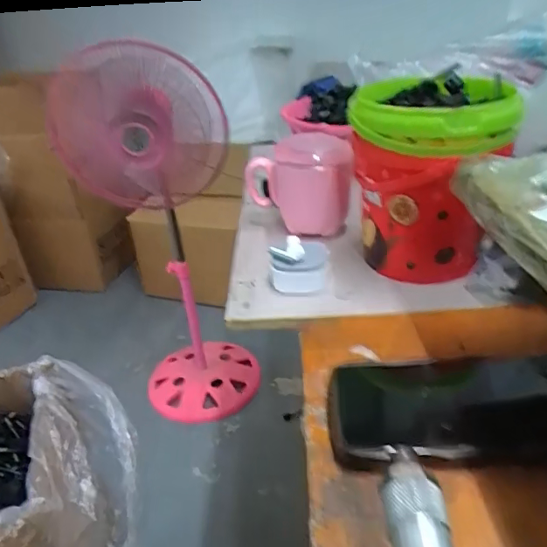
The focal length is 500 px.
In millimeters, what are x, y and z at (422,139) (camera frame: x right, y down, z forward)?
(110, -99, 372)

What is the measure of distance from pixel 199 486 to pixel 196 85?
0.86m

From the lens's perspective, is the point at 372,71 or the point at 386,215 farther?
the point at 372,71

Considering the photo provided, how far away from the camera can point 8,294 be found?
1.68 meters

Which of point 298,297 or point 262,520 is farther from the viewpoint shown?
point 262,520

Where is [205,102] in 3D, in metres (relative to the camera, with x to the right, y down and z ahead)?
(-0.130, -0.327, 0.963)

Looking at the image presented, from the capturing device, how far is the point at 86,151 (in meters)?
1.04

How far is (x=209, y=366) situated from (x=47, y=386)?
25.27 inches

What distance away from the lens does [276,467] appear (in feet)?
3.71

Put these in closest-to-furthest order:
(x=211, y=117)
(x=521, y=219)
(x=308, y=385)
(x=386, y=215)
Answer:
(x=521, y=219)
(x=308, y=385)
(x=386, y=215)
(x=211, y=117)

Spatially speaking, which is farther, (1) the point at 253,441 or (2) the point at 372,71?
(1) the point at 253,441

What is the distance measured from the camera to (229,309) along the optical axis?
435 mm

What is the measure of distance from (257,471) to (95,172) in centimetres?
74.4

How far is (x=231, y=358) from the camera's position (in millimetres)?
1410

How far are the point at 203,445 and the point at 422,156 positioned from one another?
3.387 feet

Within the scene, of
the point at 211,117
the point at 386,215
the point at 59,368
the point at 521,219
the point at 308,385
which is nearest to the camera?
the point at 521,219

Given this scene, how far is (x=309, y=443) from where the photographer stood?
0.31m

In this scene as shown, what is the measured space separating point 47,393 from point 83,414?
0.271 feet

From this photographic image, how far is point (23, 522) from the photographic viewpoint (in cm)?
55.6

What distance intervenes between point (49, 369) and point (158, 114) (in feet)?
1.60

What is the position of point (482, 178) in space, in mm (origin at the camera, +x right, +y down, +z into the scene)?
(125, -56, 299)

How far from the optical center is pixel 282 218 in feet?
1.97

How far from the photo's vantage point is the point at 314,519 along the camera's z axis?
26.4cm
